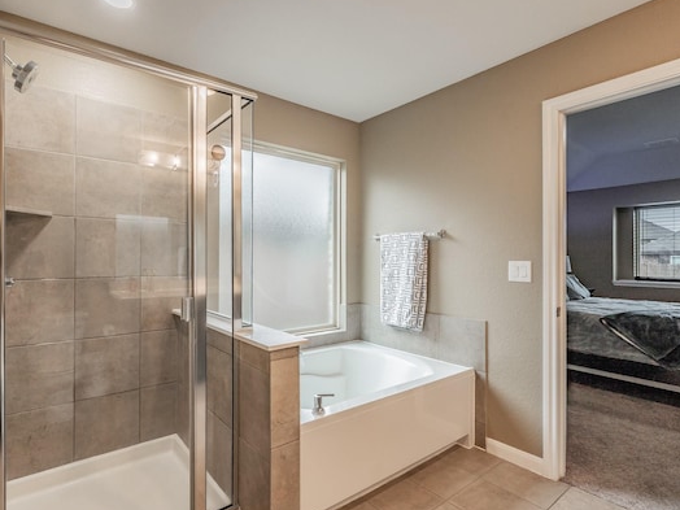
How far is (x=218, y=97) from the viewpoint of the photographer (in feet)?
5.49

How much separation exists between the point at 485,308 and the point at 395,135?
1482mm

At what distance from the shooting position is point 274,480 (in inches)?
56.4

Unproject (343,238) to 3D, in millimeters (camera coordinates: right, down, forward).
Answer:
(20, -139, 3171)

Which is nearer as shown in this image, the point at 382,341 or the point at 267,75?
the point at 267,75

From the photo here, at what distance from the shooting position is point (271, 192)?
279 cm

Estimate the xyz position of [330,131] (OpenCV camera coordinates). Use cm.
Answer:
(-9, -100, 307)

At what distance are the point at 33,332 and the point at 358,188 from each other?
2450 mm

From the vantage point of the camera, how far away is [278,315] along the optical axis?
282 cm

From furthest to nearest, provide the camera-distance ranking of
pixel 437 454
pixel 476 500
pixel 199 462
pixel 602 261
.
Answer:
pixel 602 261
pixel 437 454
pixel 476 500
pixel 199 462

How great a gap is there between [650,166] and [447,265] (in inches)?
155

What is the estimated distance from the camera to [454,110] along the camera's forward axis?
257cm

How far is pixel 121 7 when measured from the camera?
1.72 m

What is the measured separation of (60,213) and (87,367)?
827 mm

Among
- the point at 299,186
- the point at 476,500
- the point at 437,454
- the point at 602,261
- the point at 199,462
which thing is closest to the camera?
the point at 199,462

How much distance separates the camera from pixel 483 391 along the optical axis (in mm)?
2390

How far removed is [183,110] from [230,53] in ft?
2.16

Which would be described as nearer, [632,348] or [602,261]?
[632,348]

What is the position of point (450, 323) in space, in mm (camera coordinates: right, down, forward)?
(749, 472, 2573)

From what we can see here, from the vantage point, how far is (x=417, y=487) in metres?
1.98

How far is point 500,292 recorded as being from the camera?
232 cm

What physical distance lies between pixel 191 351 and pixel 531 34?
2.34 meters
